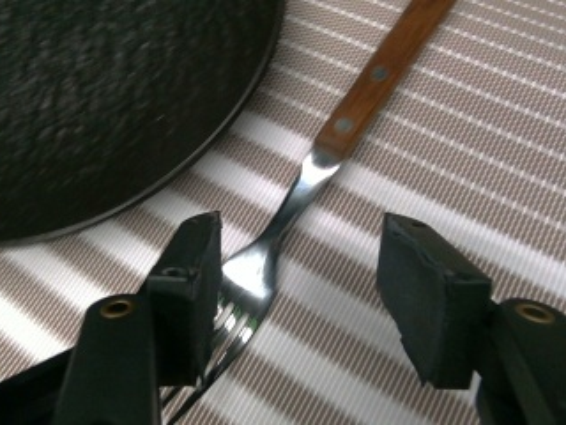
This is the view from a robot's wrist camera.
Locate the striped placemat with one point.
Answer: 508,133
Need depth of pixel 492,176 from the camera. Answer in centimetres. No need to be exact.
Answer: About 15 cm
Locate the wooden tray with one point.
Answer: No wooden tray in this image
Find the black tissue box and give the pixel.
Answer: Not in view
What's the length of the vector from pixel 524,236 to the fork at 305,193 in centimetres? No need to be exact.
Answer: About 8 cm
